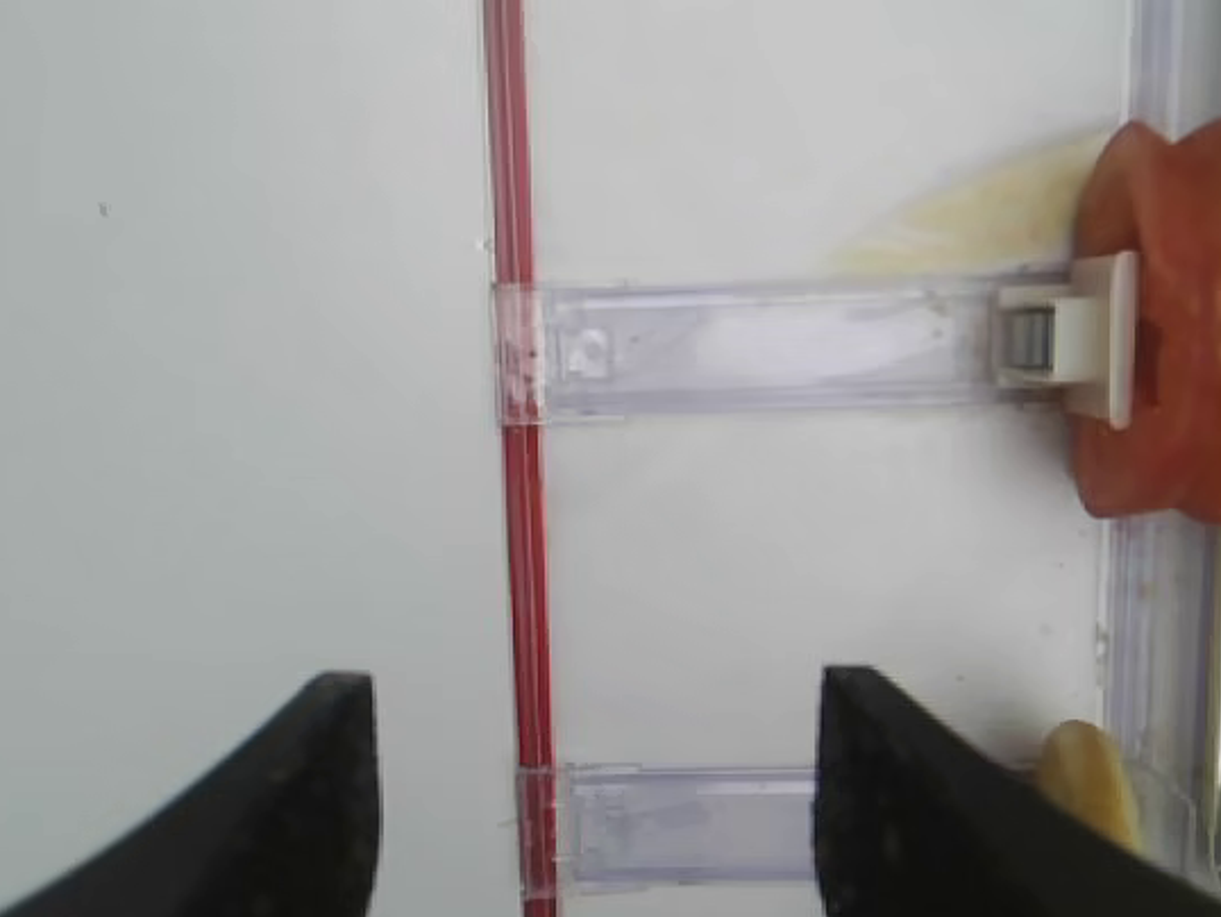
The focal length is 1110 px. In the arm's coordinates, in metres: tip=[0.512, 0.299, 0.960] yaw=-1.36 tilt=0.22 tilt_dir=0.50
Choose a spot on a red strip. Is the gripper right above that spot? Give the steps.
Red strip: pixel (534, 693)
Going straight down, the gripper lands at: (631, 482)
Offset right in the picture ~ -0.028 m
Offset up in the picture ~ -0.064 m
Picture right, in the arm's axes = (cos(yaw), sin(yaw)) = (cos(-1.36), sin(-1.36)) = (0.209, -0.978)
Picture up, in the arm's axes = (-sin(yaw), cos(yaw)) = (0.978, 0.209)
Move = offset right * picture right + offset up * picture up = -0.028 * (0.209, -0.978) + (-0.064) * (0.978, 0.209) = (-0.068, 0.014) m
Goal = tip + move = (0.512, 0.299) + (-0.068, 0.014) = (0.444, 0.313) m
Distance to move = sqrt((-0.068)**2 + 0.014**2) = 0.069 m
Lined up (within 0.02 m)? 0.069 >= 0.02, so no
